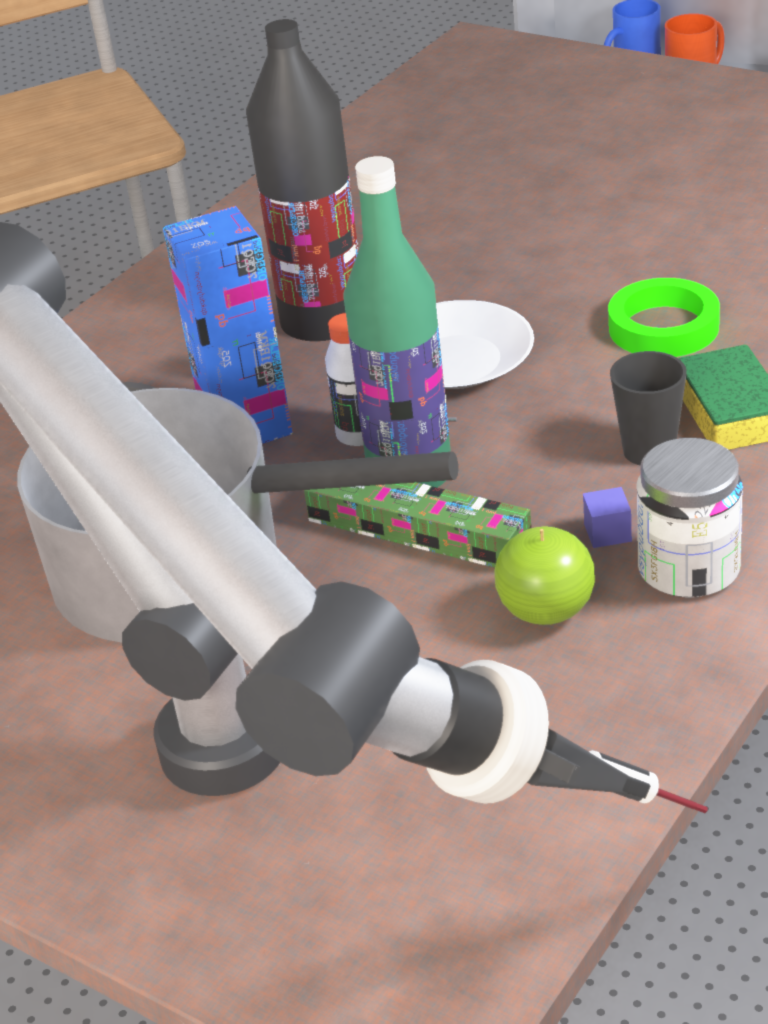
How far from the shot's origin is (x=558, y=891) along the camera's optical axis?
1.215 meters

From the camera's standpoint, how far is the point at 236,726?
1.304 m

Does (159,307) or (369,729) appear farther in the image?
(159,307)

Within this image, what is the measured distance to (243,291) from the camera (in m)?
1.561

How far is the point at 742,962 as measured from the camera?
2.230 meters

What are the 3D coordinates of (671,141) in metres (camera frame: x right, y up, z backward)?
(0.326, 0.420, -2.043)

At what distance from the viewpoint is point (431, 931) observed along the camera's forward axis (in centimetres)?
119.9

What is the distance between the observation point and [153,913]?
1.235m

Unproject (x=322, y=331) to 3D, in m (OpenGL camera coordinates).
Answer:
(-0.061, 0.178, -1.780)

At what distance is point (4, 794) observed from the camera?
133.9cm

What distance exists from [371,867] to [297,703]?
0.336 meters

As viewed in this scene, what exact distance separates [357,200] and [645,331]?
1.483ft

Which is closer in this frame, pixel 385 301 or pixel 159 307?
pixel 385 301

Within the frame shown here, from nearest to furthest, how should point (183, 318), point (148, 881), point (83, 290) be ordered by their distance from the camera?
point (148, 881), point (183, 318), point (83, 290)

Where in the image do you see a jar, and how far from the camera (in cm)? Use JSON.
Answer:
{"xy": [689, 517], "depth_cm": 137.7}

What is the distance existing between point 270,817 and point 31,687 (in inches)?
9.96

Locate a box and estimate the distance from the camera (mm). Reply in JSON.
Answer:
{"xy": [229, 315], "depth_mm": 1569}

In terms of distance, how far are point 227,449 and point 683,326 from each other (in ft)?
1.505

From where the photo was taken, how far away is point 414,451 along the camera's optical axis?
5.073 ft
